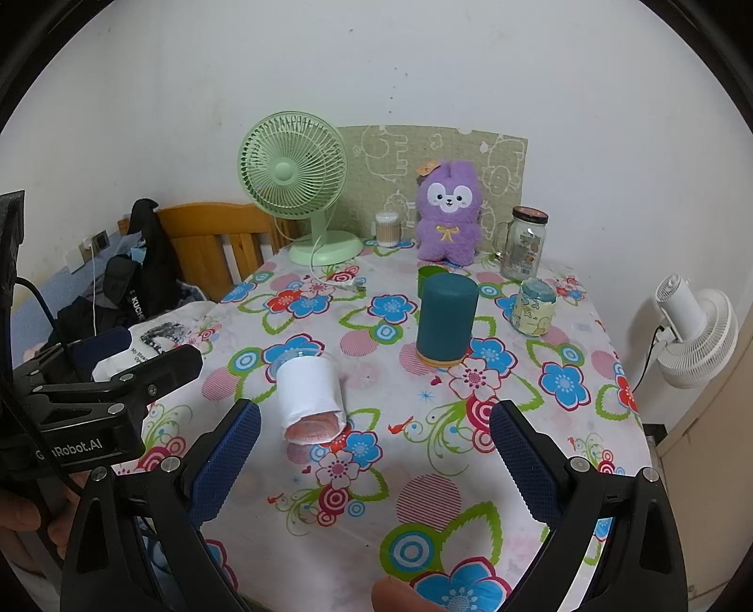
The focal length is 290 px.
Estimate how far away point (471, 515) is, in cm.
20.5
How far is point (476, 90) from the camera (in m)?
0.433
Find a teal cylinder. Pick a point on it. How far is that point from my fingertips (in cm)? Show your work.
Where the fingertips would meet: pixel (377, 401), depth: about 12.9 cm
Teal cylinder: pixel (451, 296), depth: about 29.8 cm
Forward = object depth - fingertip depth = 29.8 - 12.9 = 16.9 cm
Right of the fingertips: about 8.0 cm
Down from the fingertips: about -6.3 cm
Distance = sqrt(forward^2 + right^2 + down^2) = sqrt(16.9^2 + 8.0^2 + (-6.3)^2) = 19.7 cm
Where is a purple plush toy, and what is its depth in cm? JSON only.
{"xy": [448, 198], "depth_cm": 53.0}
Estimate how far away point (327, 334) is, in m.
0.415
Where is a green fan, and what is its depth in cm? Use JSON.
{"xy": [291, 156], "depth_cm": 42.8}
